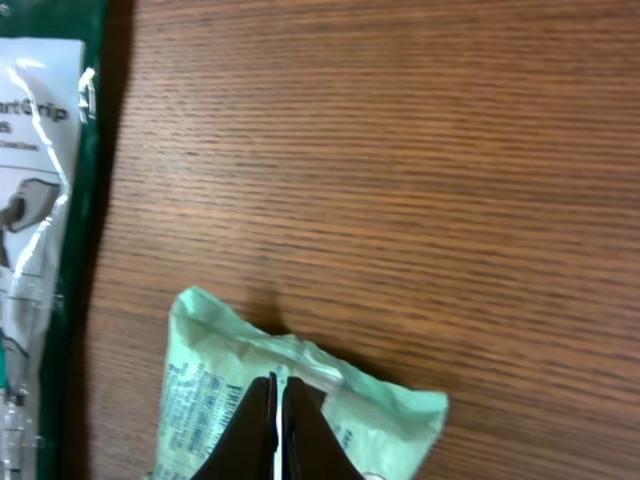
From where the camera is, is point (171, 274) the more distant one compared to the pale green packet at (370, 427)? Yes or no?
yes
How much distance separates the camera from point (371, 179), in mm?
136 millimetres
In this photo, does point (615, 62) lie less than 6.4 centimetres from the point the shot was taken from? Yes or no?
no
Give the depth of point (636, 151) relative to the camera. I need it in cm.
12.2 centimetres
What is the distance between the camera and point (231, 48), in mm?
145 millimetres
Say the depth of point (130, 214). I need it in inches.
6.1 inches
